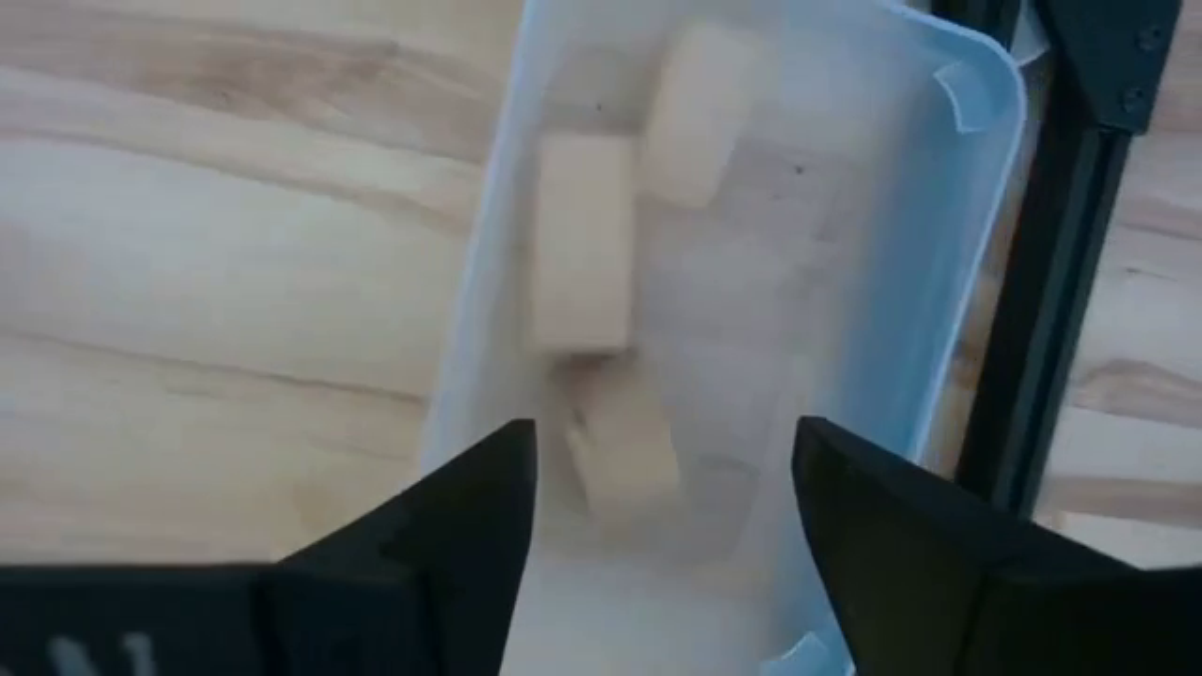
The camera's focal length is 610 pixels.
Input: The pale wooden block at pixel (x=583, y=280) length? Reply in plain English.
Output: I'd guess 5.9 cm.
Input: Measure the width of the pale wooden block at pixel (x=583, y=280) from the image. Reply in plain English.
Output: Looks like 2.7 cm.
